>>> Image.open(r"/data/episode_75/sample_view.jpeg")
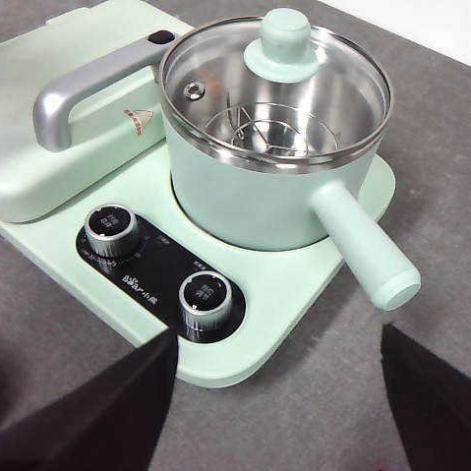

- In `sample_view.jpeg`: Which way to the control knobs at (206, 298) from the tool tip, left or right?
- Left.
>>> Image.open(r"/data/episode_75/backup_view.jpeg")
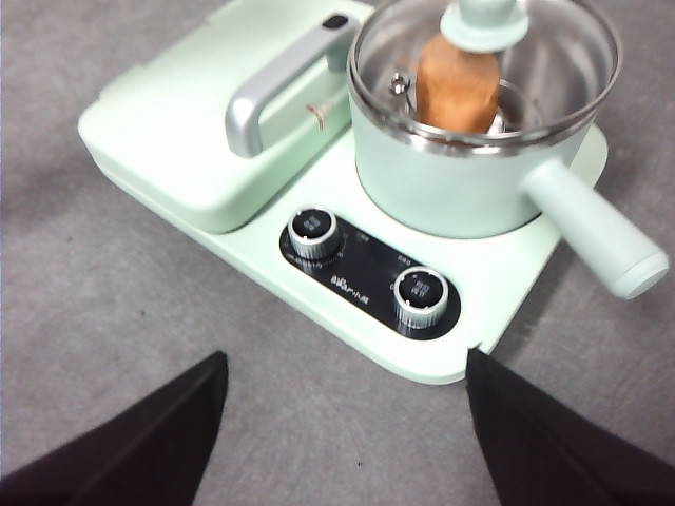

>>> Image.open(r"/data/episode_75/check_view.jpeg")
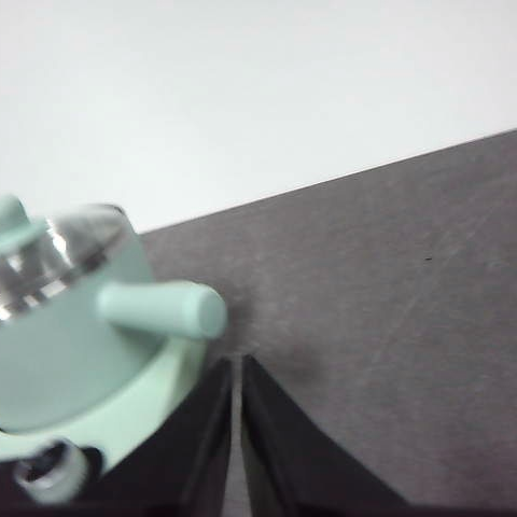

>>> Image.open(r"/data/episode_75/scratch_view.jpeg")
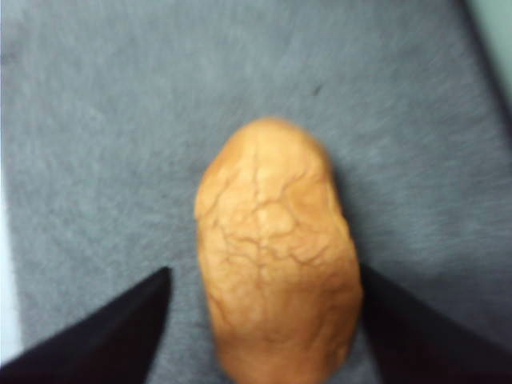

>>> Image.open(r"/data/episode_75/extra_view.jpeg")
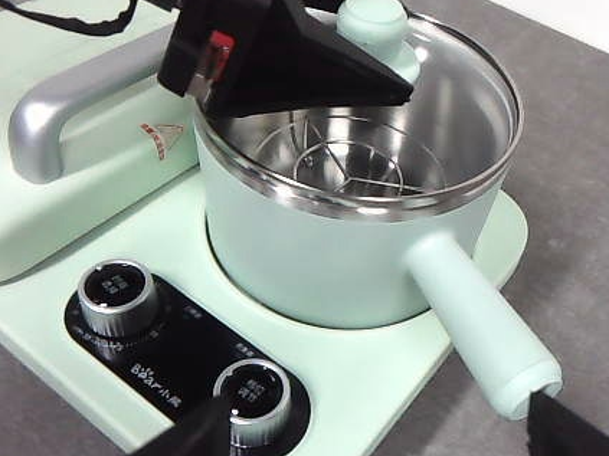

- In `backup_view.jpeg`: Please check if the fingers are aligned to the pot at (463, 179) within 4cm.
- No.
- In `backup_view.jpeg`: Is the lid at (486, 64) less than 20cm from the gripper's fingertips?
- No.
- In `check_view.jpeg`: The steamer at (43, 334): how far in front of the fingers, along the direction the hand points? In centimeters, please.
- About 15.7cm.
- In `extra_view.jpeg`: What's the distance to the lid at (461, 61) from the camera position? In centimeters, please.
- About 33.6cm.
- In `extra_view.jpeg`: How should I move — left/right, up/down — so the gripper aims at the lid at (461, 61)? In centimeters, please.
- Right by 4.2cm, then up by 4.6cm.
